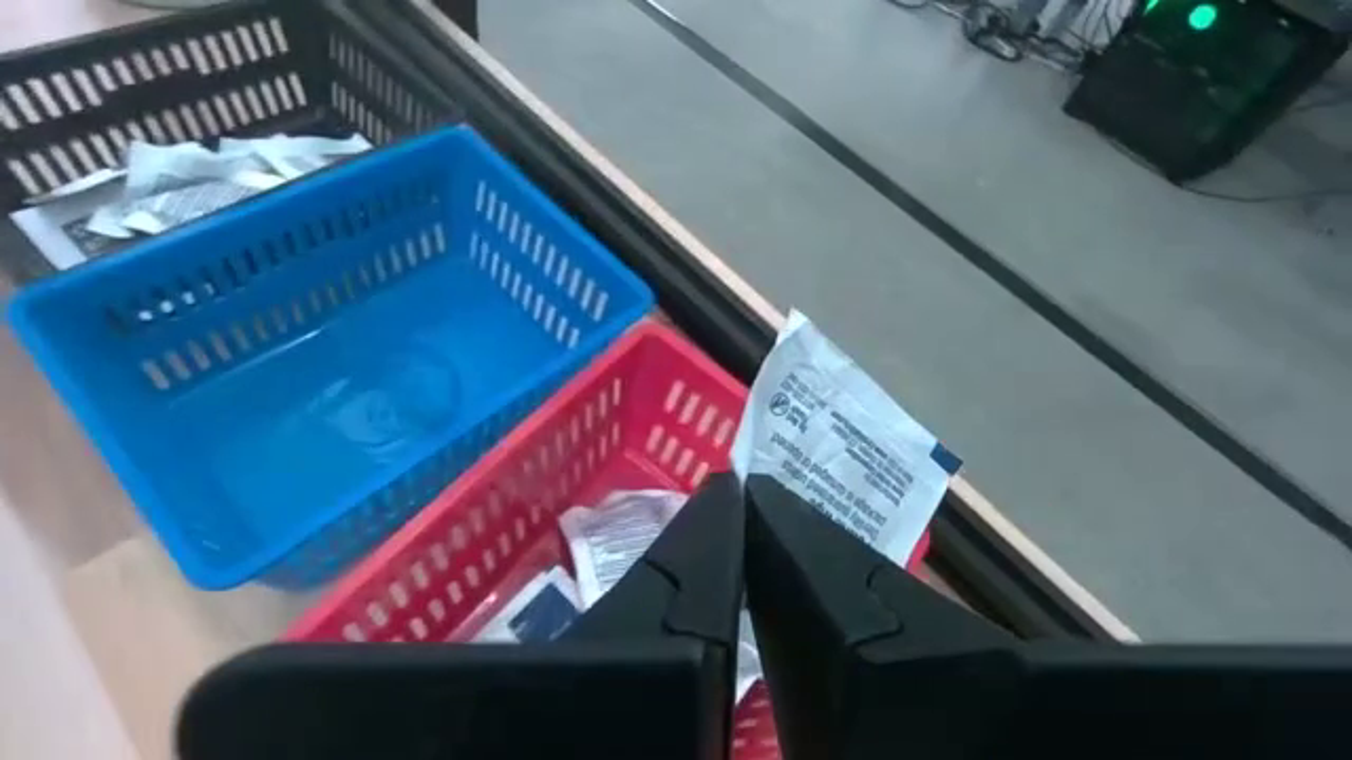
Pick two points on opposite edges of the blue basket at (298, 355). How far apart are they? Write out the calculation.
Real size ≈ 15.4 cm
Opposite edges: (118, 474), (531, 188)
Size in the image = √((531 − 118)² + (474 − 188)²) = 502 px
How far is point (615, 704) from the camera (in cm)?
3.6
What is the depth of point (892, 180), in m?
1.943
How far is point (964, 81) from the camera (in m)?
2.361
